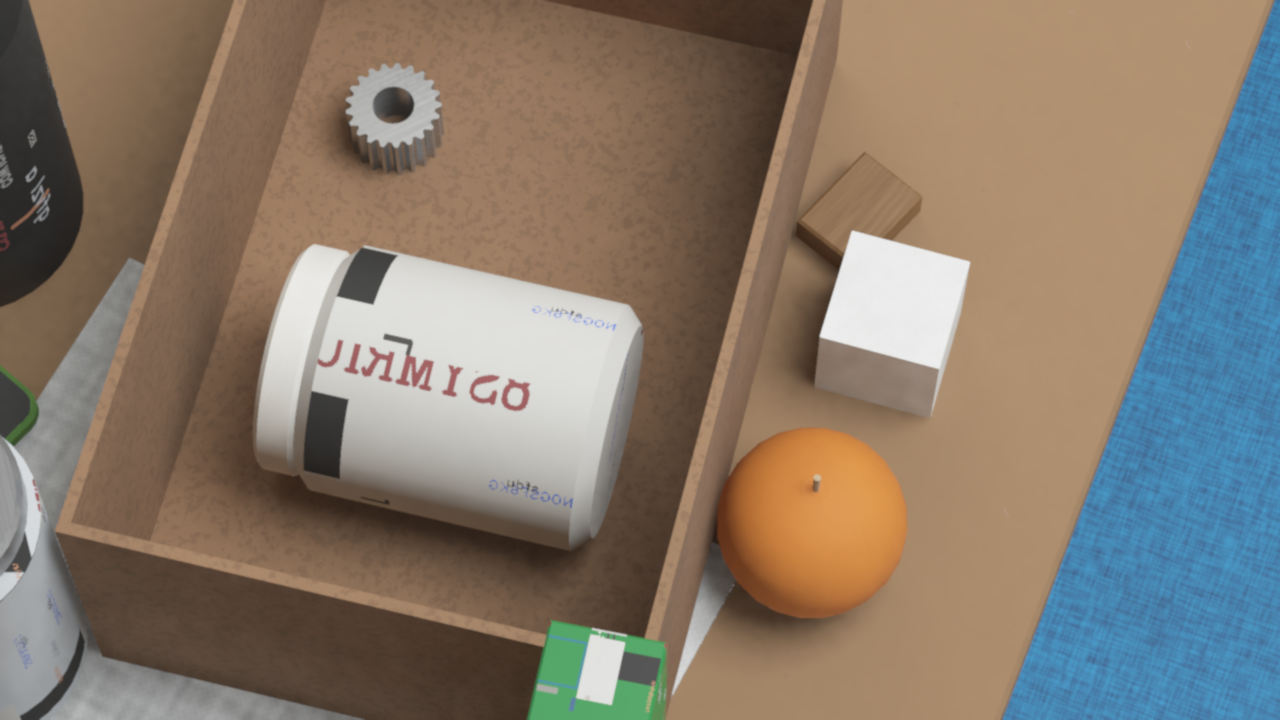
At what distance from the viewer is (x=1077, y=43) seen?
4.723 ft

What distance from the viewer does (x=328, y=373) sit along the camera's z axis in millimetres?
1284

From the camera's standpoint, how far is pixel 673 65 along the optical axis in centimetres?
143.0

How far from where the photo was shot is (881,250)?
4.441 feet

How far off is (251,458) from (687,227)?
0.184 m

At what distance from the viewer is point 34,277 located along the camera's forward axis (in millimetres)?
1388

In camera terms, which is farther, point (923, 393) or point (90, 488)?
point (923, 393)

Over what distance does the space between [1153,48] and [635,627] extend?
31.0 centimetres

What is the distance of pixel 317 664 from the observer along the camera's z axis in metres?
1.282

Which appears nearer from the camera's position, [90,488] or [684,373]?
[90,488]

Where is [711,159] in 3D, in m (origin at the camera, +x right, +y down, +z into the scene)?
(0.027, -0.076, 1.413)

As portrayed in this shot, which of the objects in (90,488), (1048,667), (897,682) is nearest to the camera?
(90,488)

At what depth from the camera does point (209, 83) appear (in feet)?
4.243

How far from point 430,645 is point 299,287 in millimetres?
143

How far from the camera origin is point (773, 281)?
1366mm

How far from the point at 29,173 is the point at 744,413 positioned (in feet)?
0.892

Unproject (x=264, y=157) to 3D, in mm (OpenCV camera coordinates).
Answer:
(-140, -75, 1395)

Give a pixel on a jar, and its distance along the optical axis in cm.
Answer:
(448, 393), 128.0 cm
